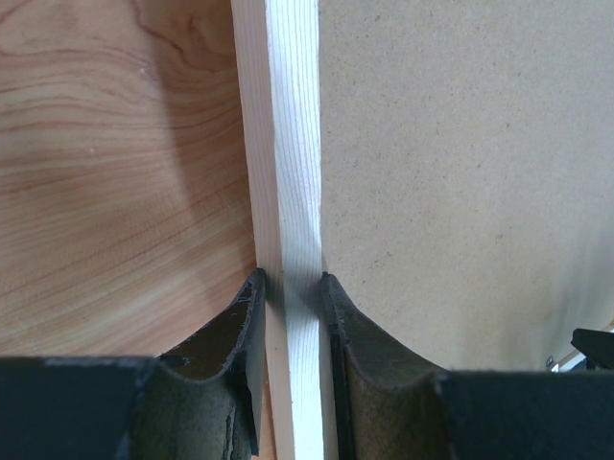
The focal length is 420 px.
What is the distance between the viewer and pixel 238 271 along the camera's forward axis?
0.170 metres

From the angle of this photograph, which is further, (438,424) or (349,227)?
(349,227)

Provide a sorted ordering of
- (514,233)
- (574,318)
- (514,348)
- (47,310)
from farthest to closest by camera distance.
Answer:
(574,318) > (514,348) > (514,233) > (47,310)

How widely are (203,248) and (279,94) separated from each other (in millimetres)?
67

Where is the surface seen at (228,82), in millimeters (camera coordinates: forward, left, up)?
(144, 27, 51)

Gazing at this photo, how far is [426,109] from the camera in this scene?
0.570 ft

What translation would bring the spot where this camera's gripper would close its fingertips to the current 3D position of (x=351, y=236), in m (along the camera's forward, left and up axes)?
(0.027, -0.023, 0.016)

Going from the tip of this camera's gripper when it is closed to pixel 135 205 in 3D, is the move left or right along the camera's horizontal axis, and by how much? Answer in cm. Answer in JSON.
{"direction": "left", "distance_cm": 5.4}

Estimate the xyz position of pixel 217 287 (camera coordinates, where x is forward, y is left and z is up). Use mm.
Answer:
(167, 36, -24)

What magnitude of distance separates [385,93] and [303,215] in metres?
0.061

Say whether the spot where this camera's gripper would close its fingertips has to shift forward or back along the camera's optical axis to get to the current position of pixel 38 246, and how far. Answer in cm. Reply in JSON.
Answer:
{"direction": "back", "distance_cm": 2.1}

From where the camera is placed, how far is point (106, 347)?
15.0cm

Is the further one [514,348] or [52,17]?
[514,348]

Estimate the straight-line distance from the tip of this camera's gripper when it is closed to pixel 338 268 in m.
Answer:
0.034

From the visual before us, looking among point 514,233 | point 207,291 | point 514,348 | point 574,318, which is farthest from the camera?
point 574,318

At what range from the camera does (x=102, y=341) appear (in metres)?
0.148

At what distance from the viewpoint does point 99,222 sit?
0.446 ft

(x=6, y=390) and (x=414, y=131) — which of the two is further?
(x=414, y=131)

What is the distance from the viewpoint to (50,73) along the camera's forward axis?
0.117m

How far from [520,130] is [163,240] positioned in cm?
18.0

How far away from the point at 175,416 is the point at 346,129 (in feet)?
0.429

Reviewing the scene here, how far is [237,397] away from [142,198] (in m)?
0.091

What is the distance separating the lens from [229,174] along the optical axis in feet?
0.509

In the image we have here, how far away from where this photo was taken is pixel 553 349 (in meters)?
0.340

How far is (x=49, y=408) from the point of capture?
0.030 metres

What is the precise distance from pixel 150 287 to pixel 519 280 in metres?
0.229

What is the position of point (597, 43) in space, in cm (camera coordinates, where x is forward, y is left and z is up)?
(22.1, -15.3, 9.9)
